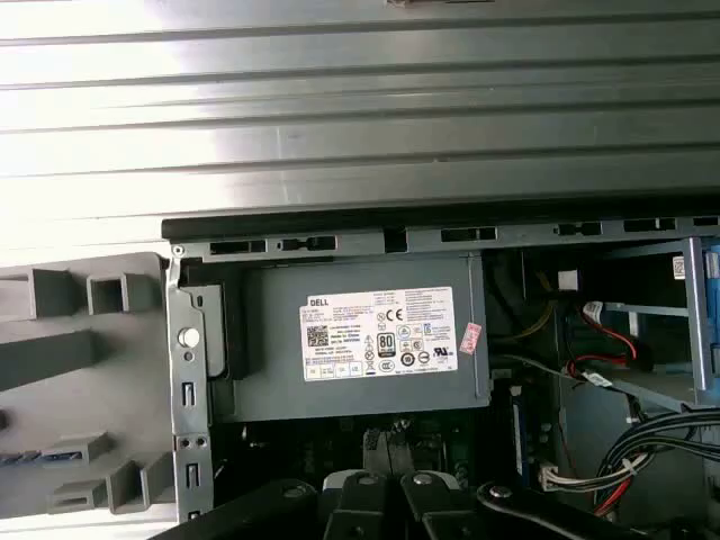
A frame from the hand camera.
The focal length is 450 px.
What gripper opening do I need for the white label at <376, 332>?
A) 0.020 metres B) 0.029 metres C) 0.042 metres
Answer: C
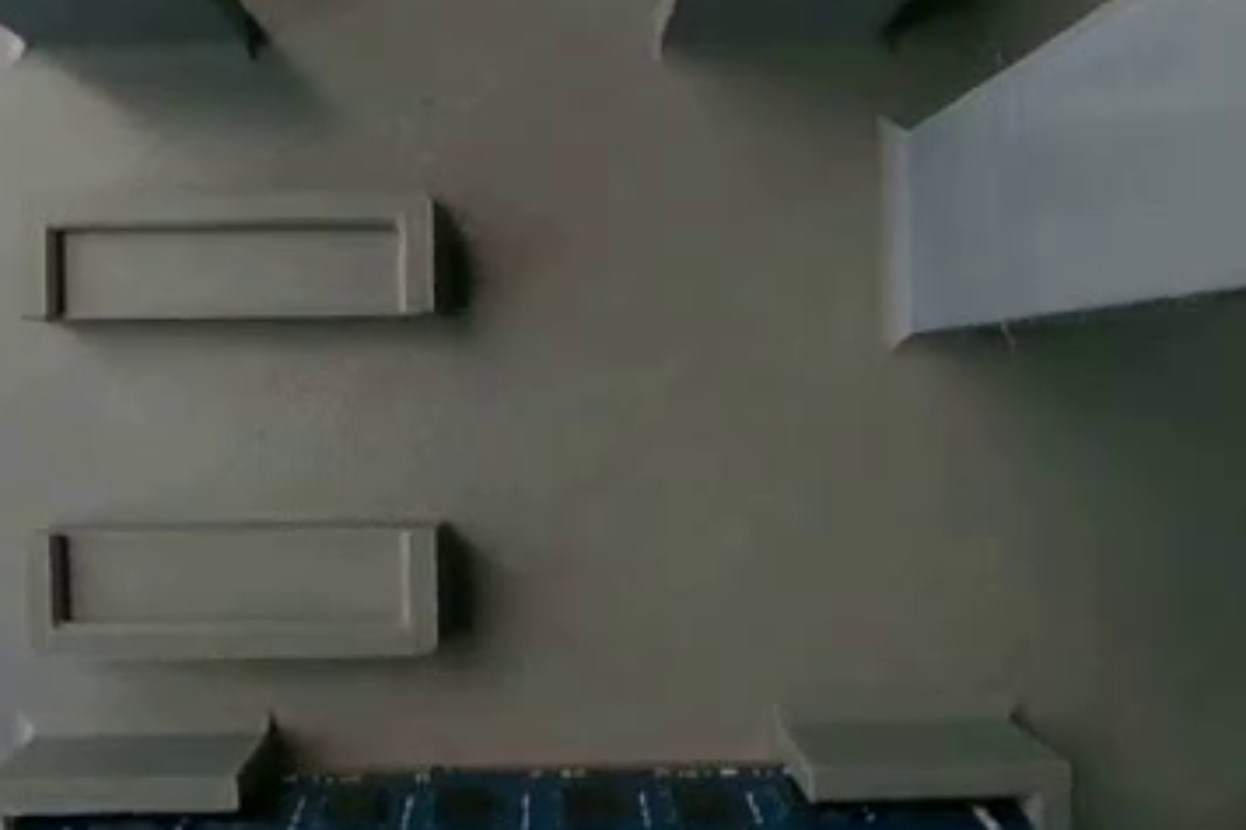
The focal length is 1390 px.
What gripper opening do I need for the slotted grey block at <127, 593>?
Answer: 0.018 metres
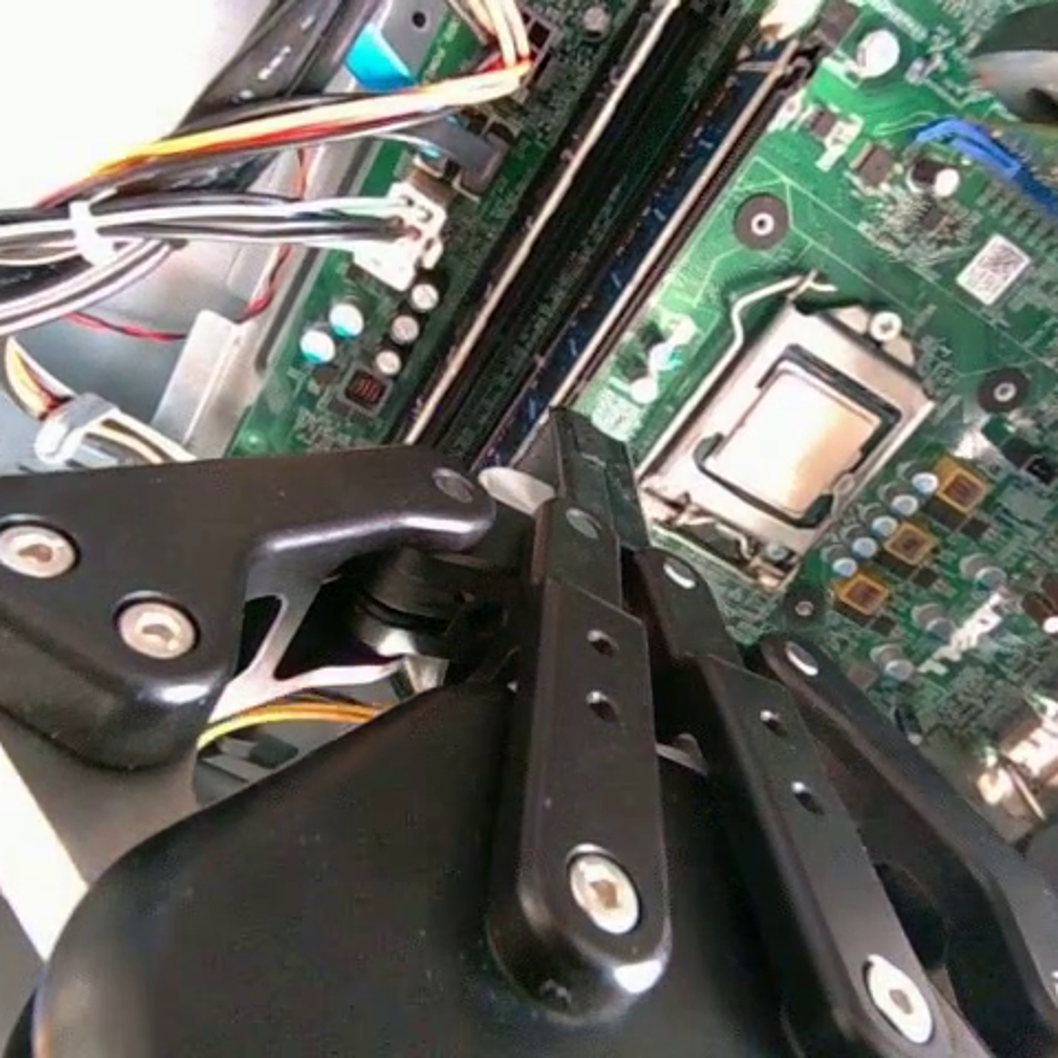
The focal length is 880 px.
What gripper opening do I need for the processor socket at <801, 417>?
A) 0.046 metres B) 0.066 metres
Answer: B
